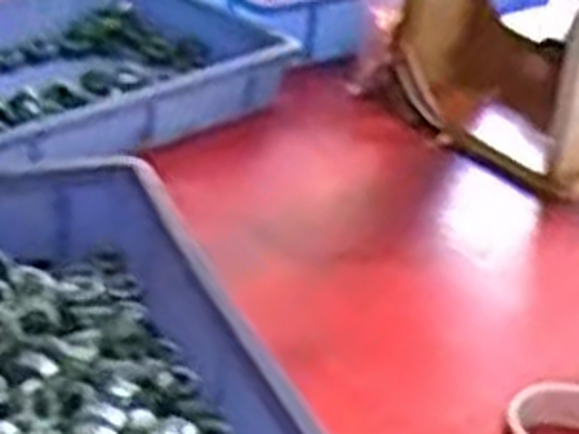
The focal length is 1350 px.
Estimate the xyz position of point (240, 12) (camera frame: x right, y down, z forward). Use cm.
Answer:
(-4.5, -18.6, 125.3)

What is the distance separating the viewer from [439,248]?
1.074m

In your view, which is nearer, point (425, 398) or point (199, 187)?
point (425, 398)

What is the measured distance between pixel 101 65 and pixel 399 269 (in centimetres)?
36.7

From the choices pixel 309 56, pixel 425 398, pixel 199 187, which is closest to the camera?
pixel 425 398

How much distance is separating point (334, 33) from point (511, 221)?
0.806 feet

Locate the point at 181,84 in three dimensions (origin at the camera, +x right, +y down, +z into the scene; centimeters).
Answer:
(-9.0, -10.9, 113.7)

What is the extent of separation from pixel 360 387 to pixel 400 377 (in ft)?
0.109

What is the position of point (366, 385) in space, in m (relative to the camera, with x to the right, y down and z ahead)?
(0.055, 0.120, 0.955)

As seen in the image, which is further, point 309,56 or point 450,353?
point 309,56

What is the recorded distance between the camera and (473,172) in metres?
1.234

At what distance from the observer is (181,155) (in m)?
1.147

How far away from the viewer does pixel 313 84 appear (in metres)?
1.253

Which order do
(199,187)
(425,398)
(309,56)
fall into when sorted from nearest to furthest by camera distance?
(425,398) < (199,187) < (309,56)

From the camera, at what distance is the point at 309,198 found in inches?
47.20

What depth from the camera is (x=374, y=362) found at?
97.3 cm

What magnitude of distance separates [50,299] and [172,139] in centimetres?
34.4

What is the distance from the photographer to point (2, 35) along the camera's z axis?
1302 millimetres

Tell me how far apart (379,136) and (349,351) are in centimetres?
32.9

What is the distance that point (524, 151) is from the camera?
4.400ft

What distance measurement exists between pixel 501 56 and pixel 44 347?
2.186 feet

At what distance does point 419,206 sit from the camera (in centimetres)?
122.6
